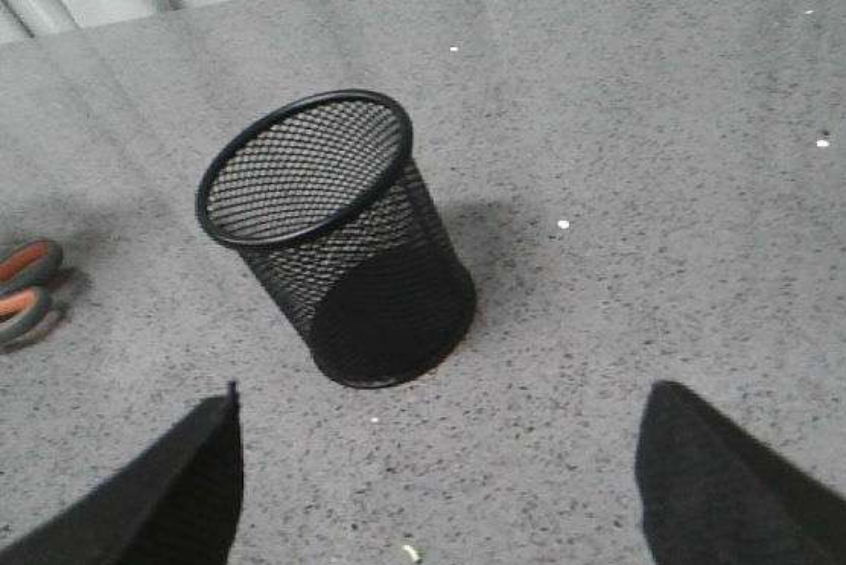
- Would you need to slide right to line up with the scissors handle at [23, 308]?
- no
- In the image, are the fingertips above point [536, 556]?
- yes
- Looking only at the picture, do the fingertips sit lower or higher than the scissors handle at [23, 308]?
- lower
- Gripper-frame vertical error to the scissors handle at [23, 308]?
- 112 mm down
